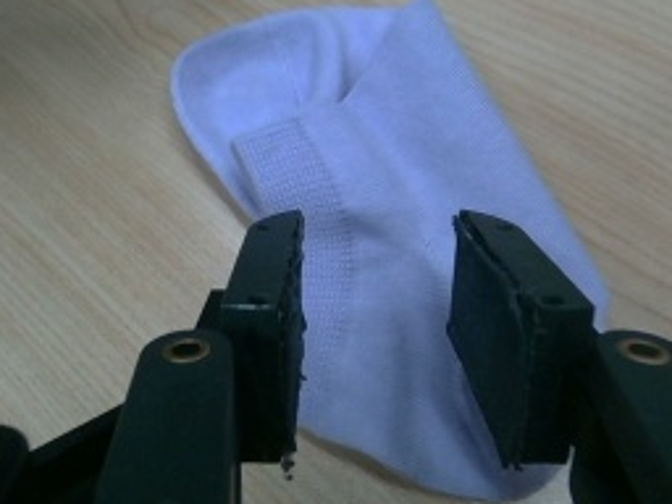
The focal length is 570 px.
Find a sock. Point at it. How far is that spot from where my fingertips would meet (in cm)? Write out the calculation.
Where the fingertips would meet: at (374, 253), depth: about 11.2 cm
Sock: at (345, 124), depth: about 14.4 cm
Forward = object depth - fingertip depth = 14.4 - 11.2 = 3.2 cm
Right of the fingertips: about -0.5 cm
Down from the fingertips: about -3.0 cm
Straight-line distance = sqrt(forward^2 + right^2 + down^2) = sqrt(3.2^2 + (-0.5)^2 + (-3.0)^2) = 4.4 cm
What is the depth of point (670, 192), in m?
0.145
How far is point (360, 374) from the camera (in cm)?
12.4
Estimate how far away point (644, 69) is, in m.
0.164
